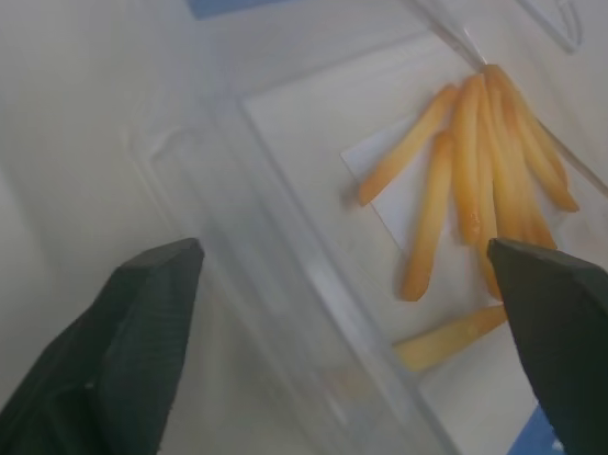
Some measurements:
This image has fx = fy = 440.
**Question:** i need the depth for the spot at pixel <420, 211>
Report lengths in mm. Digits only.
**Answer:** 146

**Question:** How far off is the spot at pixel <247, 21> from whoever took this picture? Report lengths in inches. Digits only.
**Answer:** 5.6

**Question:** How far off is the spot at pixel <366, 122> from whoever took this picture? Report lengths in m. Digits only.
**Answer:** 0.150

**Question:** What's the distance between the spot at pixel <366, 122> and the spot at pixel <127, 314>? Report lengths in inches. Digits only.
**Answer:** 4.3

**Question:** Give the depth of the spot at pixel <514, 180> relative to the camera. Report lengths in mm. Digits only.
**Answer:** 158

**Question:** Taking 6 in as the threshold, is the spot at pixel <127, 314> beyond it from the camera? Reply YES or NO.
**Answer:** NO

